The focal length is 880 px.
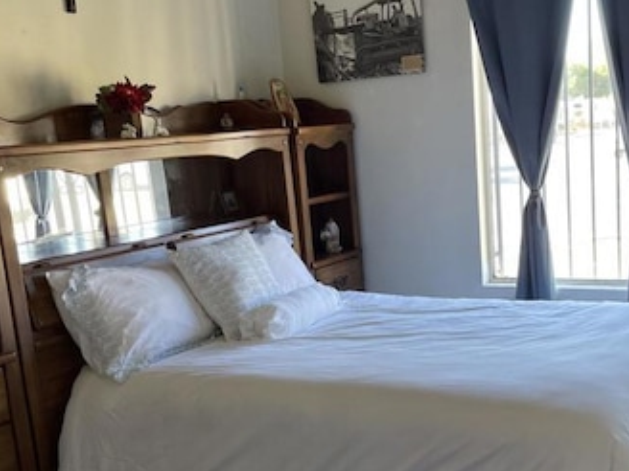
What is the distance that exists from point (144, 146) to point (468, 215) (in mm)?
1752

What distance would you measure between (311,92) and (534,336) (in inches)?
91.7

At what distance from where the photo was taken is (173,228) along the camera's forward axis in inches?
158

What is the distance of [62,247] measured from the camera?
3.55 m

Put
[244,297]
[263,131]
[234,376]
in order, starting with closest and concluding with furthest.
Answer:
[234,376]
[244,297]
[263,131]

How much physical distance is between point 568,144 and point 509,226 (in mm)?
537

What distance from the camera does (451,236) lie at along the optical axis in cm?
462

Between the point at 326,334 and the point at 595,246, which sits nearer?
the point at 326,334

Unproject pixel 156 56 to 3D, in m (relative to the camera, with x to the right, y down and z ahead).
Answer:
(-0.71, -0.81, 4.24)

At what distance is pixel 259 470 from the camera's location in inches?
108

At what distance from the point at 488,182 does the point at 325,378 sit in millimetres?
2160

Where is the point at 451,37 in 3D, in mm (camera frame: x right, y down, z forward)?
(687, -984, 4457)

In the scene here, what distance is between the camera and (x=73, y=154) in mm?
3338

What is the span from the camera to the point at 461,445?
2378 mm

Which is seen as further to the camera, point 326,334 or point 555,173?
point 555,173

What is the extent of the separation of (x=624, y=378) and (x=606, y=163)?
2021 mm

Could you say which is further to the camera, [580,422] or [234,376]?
[234,376]

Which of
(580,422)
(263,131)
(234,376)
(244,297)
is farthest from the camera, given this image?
(263,131)

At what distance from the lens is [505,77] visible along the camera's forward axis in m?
4.26

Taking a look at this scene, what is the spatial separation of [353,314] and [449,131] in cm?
136

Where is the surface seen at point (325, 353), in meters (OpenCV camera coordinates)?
(0.04, 0.41, 3.03)

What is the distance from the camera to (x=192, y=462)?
2856 millimetres

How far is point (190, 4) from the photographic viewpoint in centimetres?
443
